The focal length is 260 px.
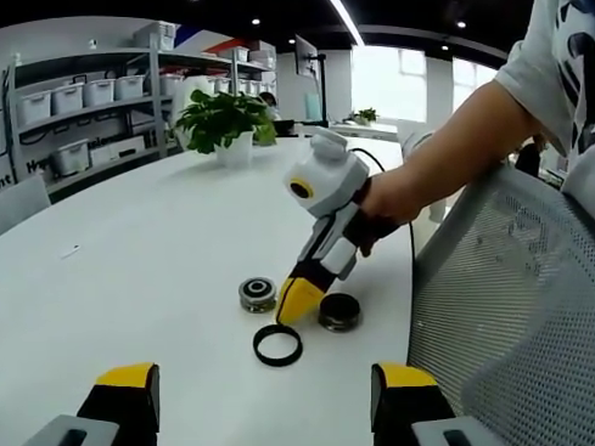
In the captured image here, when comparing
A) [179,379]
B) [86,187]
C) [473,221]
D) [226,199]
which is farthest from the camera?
[86,187]

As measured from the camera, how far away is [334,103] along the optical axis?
17.554 feet

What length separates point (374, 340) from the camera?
0.228m

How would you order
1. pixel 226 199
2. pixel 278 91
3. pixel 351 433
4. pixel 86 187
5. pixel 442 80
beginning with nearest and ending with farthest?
1. pixel 351 433
2. pixel 226 199
3. pixel 86 187
4. pixel 442 80
5. pixel 278 91

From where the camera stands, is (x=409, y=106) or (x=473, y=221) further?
(x=409, y=106)

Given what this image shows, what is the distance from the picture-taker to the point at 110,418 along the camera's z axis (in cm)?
4.5

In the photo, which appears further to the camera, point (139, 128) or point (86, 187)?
point (139, 128)

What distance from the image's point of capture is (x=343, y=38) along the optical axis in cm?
453.3

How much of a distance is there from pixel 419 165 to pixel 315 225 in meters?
0.141

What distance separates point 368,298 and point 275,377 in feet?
0.481

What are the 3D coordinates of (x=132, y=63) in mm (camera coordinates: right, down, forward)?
(-1772, -1871, 2042)

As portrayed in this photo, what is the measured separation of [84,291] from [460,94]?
6.232m

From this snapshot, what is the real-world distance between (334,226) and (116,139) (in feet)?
10.066

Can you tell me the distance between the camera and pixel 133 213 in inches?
20.98

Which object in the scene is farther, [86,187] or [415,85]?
[415,85]

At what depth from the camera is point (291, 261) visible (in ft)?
1.165

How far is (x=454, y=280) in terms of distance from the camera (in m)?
0.271

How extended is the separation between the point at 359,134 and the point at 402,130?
2258mm

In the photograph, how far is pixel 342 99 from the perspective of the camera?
17.192 feet

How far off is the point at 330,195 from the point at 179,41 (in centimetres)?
400.7

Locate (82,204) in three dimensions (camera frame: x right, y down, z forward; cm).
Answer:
(-71.1, -8.4, 64.0)

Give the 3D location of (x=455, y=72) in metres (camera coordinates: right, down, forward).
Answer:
(3.453, -3.335, 4.086)

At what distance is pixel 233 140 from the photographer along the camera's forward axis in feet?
2.857
